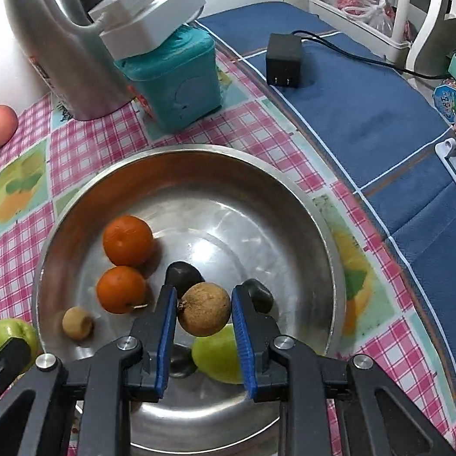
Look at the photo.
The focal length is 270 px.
Prompt: Check which of the rough round brown fruit @ (205,303) and the green fruit @ (215,354) is farther from the camera.
Response: The green fruit.

Prompt: Quick check: the rough round brown fruit @ (205,303) wider than 1.1 centimeters? Reply YES or NO.
Response: YES.

Prompt: If you stretched a string from the rough round brown fruit @ (205,303) straight to the steel bowl @ (220,211), how long would it be?
Response: 11.4 centimeters.

Prompt: Say the depth of the steel bowl.
Response: 21.4 centimeters.

